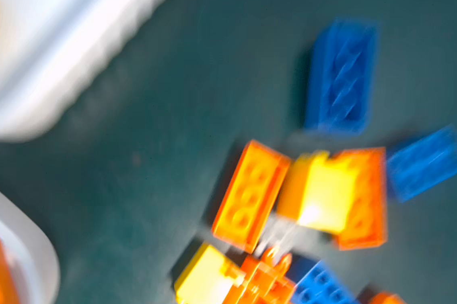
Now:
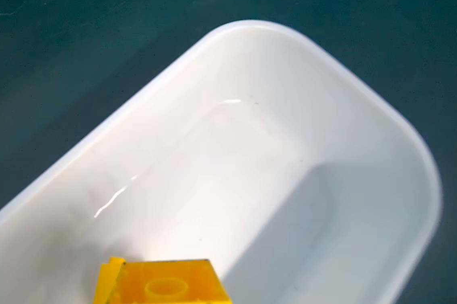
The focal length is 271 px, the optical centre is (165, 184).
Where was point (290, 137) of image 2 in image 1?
out of view
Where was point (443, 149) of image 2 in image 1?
out of view
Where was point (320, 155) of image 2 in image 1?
out of view
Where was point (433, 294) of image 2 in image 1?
[294, 18]
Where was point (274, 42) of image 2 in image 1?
out of view
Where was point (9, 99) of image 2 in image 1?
out of view
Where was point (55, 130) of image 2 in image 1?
out of view
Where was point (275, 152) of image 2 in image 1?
out of view
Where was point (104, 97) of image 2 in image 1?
out of view
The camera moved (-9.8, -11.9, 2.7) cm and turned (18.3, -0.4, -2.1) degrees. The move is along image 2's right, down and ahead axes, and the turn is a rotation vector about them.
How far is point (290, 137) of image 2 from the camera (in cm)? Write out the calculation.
Same point in image 1: out of view, so can't triangulate
Estimated depth: about 21.3 cm
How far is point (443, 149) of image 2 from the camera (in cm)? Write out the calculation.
Same point in image 1: out of view, so can't triangulate
Estimated depth: about 23.5 cm
